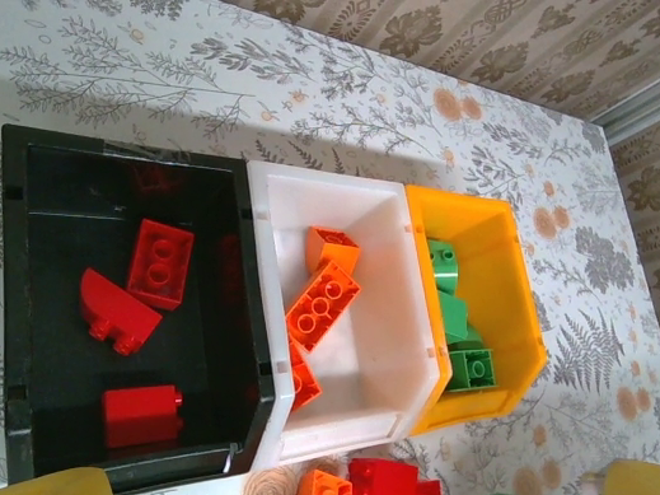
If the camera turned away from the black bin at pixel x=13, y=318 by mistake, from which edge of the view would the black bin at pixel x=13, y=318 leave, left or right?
Left
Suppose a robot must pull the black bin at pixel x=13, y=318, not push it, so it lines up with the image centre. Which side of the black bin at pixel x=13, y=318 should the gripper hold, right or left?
Right
